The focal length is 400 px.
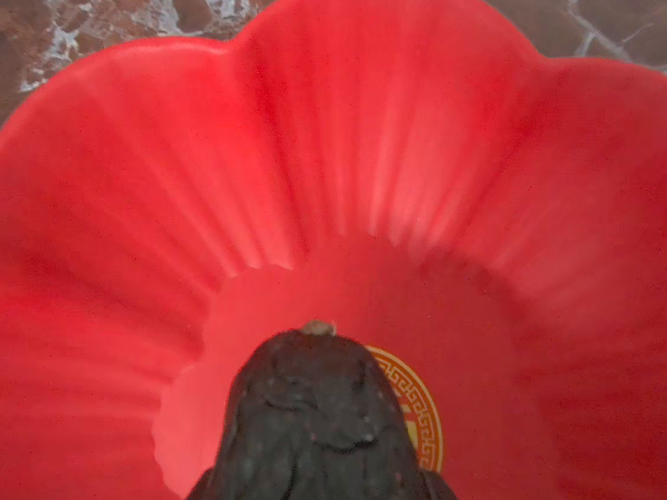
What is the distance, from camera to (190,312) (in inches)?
5.54

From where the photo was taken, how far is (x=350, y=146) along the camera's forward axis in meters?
0.14

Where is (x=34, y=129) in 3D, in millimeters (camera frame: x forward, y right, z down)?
(106, -81, -31)

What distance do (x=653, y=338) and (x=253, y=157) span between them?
133 mm

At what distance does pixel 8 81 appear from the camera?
165 mm

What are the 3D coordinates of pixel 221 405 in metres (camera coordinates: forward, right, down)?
(0.137, -0.039, 0.051)

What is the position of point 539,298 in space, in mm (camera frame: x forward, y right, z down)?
(139, 69, 16)

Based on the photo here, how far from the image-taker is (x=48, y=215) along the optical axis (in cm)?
10.9

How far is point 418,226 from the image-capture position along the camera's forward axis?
0.15m

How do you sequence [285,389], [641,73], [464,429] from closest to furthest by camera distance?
[285,389]
[641,73]
[464,429]

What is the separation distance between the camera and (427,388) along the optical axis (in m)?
0.14

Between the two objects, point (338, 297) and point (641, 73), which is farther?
point (338, 297)

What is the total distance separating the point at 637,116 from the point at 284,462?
124 millimetres

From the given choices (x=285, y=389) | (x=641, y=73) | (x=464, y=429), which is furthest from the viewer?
(x=464, y=429)

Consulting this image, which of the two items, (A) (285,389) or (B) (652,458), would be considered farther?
(B) (652,458)

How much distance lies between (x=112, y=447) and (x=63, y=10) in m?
0.17

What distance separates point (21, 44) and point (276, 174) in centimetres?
13.4

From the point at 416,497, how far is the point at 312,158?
99 millimetres

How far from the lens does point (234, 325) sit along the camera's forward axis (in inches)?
5.62

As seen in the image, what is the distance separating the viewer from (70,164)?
11.1 cm

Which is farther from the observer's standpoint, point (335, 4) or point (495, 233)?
point (495, 233)

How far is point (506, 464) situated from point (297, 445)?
101 mm

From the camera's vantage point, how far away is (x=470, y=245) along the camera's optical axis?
14.4cm
